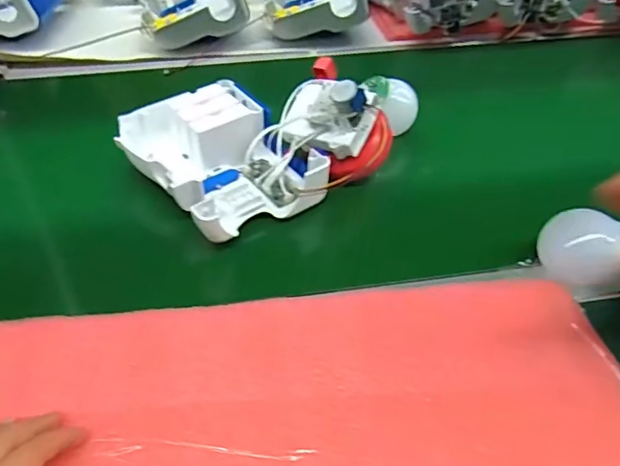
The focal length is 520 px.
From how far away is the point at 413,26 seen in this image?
0.745 m

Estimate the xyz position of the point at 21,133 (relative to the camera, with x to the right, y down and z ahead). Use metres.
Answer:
(-0.396, -0.137, 0.689)

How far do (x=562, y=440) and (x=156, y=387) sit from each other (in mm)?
267

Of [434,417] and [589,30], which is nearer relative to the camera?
[434,417]

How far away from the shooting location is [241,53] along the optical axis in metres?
0.722

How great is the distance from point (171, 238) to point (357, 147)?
0.201 metres

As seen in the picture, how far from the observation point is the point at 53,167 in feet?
2.493

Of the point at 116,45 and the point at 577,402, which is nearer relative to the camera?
the point at 577,402

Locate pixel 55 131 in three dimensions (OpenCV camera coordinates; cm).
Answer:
(-37.5, -14.9, 74.2)

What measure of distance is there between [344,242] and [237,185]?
0.183 meters

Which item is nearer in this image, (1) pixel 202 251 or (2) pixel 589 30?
(1) pixel 202 251

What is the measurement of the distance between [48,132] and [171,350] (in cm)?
51.3

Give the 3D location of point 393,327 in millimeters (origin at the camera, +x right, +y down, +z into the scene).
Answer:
(61, 70, 386)

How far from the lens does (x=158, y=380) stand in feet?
1.159

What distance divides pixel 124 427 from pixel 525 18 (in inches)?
29.32

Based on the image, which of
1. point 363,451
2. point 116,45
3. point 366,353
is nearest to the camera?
point 363,451

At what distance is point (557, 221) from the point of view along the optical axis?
439mm

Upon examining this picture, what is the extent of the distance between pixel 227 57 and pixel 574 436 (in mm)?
597

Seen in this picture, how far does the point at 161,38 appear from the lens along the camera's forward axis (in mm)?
689

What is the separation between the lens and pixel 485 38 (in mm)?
772

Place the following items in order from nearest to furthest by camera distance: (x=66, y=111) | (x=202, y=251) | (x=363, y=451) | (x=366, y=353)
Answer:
(x=363, y=451)
(x=366, y=353)
(x=202, y=251)
(x=66, y=111)

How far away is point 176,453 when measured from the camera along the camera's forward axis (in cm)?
32.2

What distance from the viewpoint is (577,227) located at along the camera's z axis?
1.398ft
